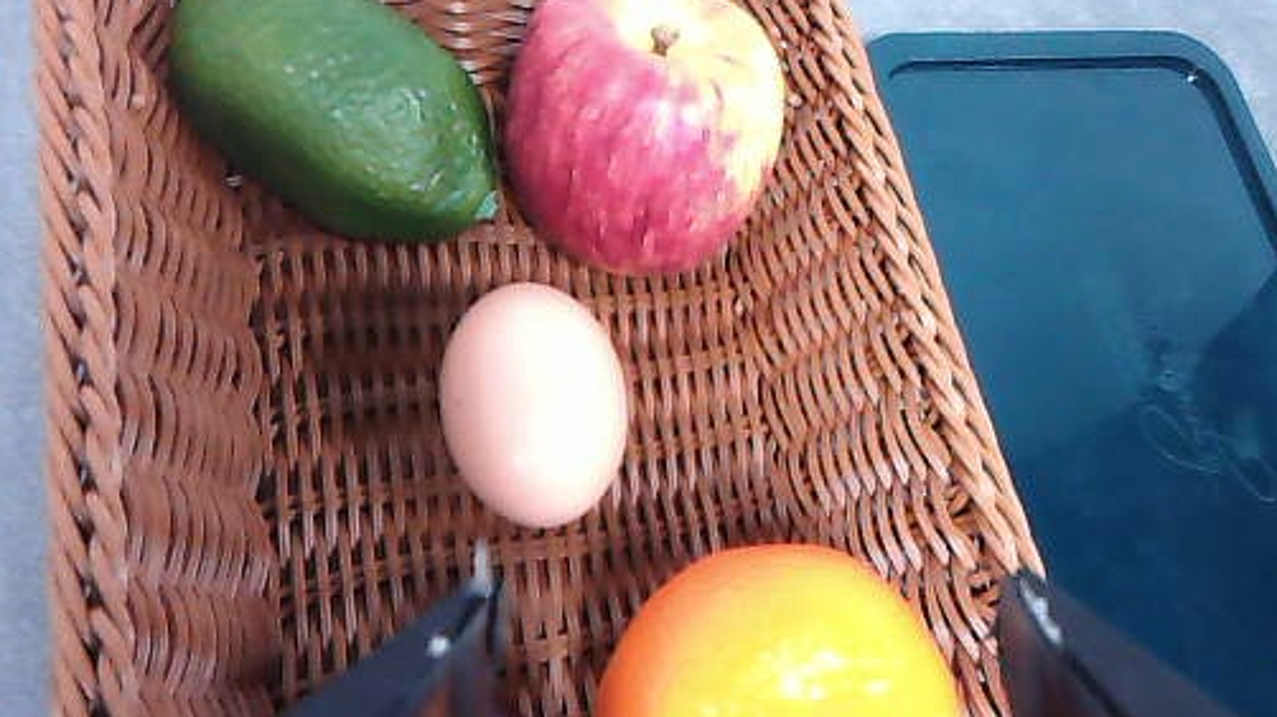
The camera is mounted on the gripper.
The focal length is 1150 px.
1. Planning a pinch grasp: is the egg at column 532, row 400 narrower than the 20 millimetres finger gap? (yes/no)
no
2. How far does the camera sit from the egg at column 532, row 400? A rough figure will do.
0.26 metres
